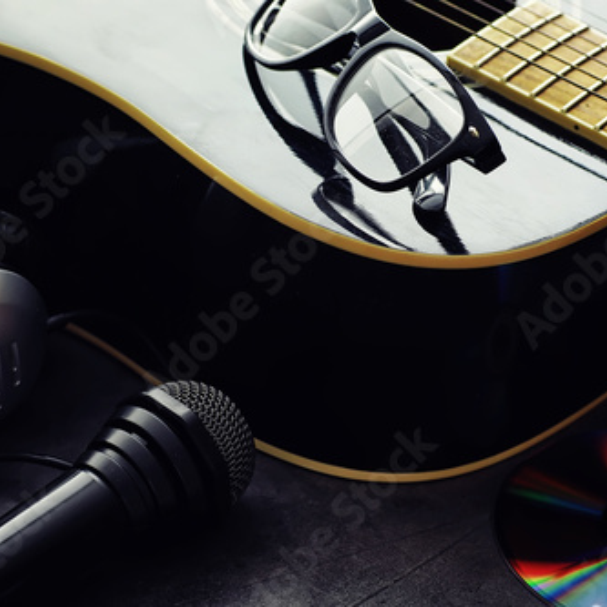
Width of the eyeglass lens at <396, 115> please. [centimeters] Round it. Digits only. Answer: 5
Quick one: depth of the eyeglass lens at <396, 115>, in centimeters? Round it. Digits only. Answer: 69
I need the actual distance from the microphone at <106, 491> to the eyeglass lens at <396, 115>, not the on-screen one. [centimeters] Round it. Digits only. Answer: 17
